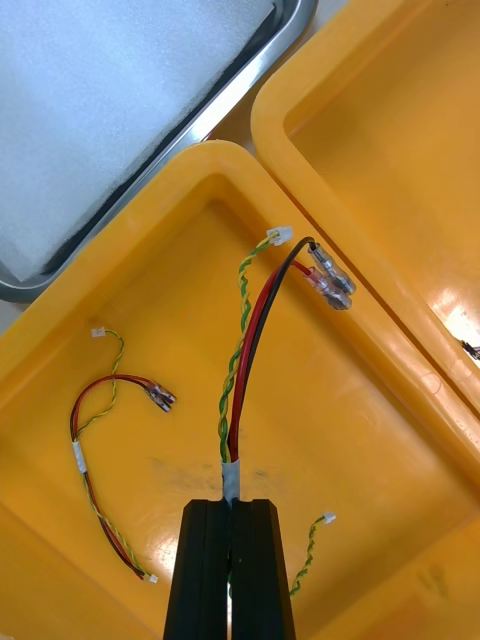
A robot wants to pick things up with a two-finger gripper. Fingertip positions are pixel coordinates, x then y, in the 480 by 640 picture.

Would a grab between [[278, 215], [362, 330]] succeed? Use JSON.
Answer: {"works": false, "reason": "blocked"}

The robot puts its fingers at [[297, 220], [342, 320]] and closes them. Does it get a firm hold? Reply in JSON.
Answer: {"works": false, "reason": "blocked"}

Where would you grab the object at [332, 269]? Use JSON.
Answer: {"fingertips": [[287, 294], [358, 243]]}

